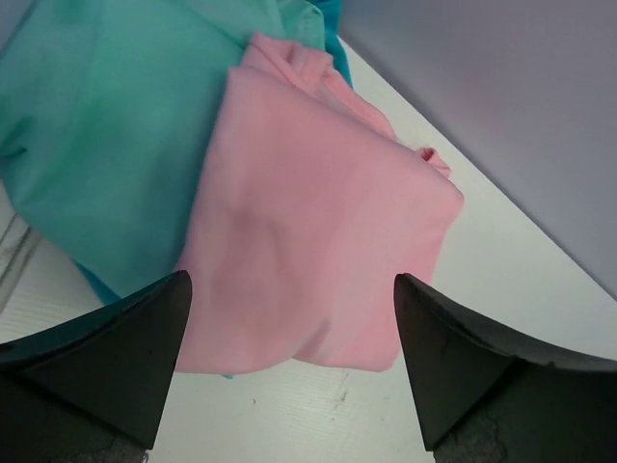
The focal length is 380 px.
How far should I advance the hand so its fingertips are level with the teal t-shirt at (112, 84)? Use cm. 10.3 centimetres
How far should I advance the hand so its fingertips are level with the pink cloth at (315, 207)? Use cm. 8.7 centimetres
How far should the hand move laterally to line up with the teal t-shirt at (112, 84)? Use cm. 9.8 centimetres left
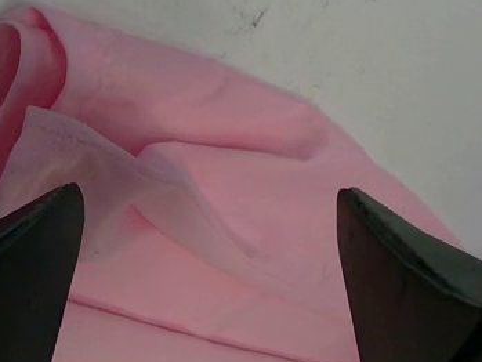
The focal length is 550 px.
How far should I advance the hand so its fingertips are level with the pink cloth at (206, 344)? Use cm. 1.4 centimetres
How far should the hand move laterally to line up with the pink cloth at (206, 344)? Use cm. 0.7 centimetres left
